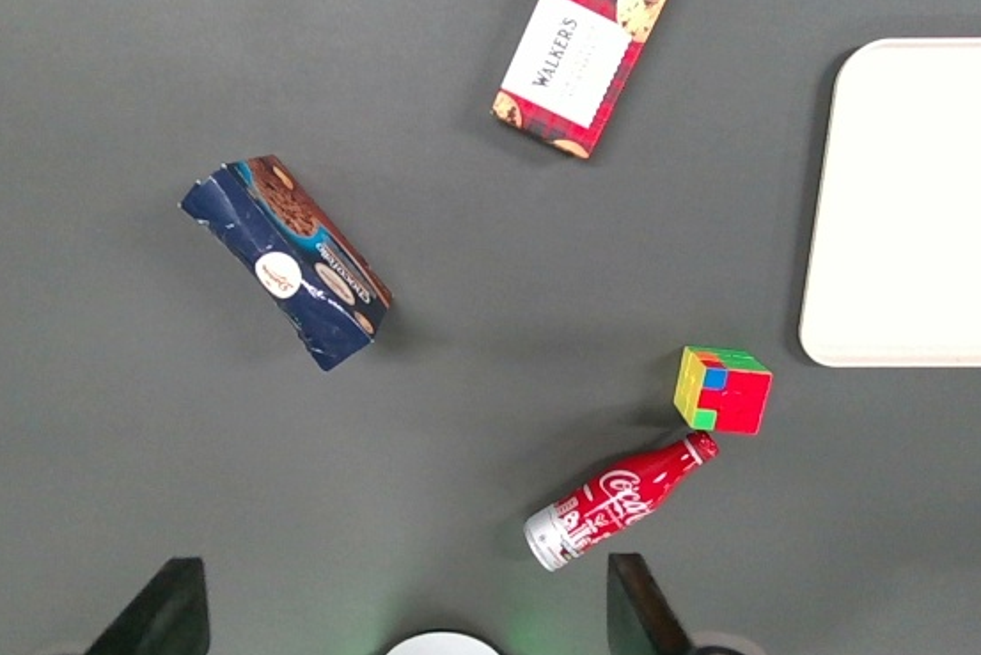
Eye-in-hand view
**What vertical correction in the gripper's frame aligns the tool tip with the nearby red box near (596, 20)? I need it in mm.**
Up: 209 millimetres

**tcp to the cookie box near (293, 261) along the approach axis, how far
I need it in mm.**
Roughly 268 millimetres

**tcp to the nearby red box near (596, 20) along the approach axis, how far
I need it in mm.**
Roughly 327 millimetres

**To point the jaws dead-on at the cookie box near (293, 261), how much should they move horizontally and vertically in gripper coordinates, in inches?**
Left: 3.2 inches, up: 2.1 inches

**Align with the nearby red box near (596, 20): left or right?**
Right

